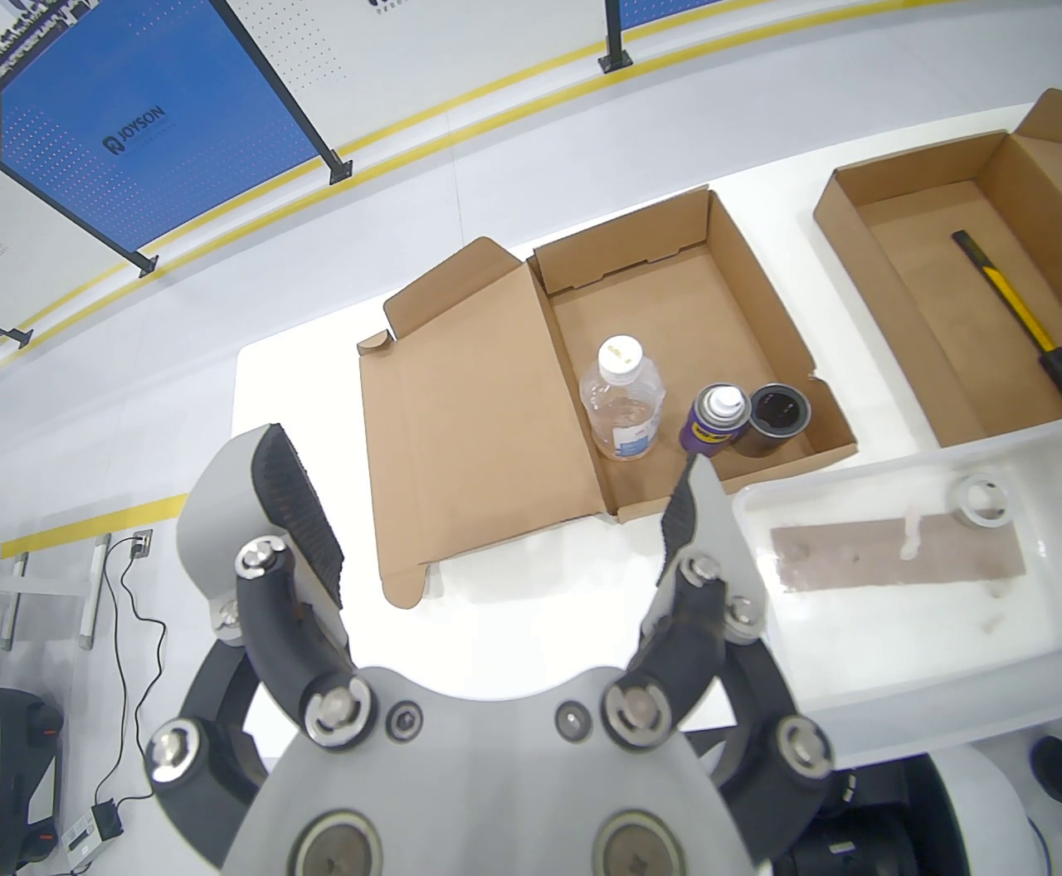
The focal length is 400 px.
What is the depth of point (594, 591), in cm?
40.7
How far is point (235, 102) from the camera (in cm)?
170.9
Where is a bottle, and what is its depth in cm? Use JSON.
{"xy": [621, 393], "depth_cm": 29.7}
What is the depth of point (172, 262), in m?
2.323
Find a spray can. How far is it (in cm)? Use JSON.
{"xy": [720, 409], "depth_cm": 31.9}
